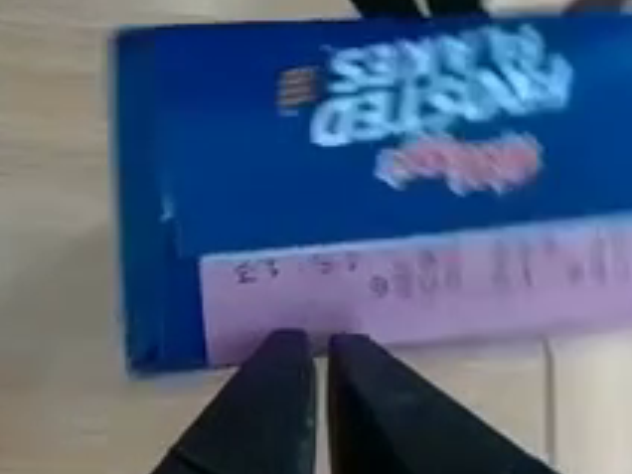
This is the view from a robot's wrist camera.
Let me know the depth of the point at 621,198. [metres]
About 0.118 m.
Estimate how far from the lens the point at 263,406 is. [metres]
Roughly 0.085 m from the viewpoint.
Say how much deeper the point at 40,472 sits than the point at 275,278. [metres]
0.105 m more distance.
Depth to the point at 210,168, please. [metres]
It's about 0.112 m away.
what is distance of the point at 299,132 to the camera
[metres]
About 0.114 m.
What depth does the camera see the point at 245,293 at in metres?
Somewhere near 0.110 m.
How much distance lies between the point at 299,132 and the point at 621,198, point to point in metres?
It's about 0.039 m.
